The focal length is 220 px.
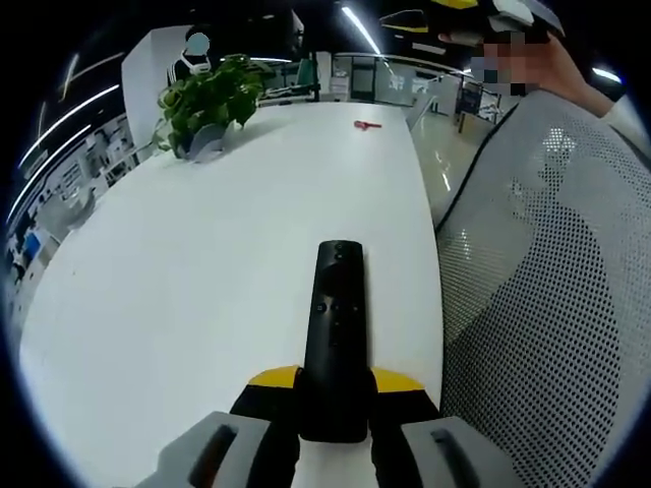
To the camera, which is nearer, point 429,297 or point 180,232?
point 429,297

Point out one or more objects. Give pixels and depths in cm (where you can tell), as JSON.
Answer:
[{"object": "black remote control", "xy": [337, 325], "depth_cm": 11.8}, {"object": "mesh-backed chair", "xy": [539, 275]}, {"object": "white table", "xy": [224, 234], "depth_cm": 21.7}, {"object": "potted green plant", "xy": [209, 107], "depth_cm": 37.6}]

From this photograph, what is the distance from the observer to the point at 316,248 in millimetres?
200

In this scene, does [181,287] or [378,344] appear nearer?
[378,344]

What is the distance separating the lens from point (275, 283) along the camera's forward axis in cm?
17.3

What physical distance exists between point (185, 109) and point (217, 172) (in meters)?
0.269

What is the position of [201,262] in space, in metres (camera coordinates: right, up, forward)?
(-0.137, -0.002, 0.188)

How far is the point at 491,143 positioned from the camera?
0.504ft

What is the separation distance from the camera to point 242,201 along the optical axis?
26.2cm

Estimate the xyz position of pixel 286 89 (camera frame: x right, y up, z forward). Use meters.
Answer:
(-0.423, 1.431, 1.341)

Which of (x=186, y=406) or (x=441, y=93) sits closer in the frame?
(x=186, y=406)

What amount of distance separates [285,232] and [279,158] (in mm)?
231

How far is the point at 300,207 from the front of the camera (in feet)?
0.807

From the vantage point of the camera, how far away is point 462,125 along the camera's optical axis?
370.0 centimetres

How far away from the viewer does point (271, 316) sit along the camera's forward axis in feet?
0.498

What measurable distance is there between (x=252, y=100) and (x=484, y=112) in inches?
223.12

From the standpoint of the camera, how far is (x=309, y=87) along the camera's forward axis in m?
1.319
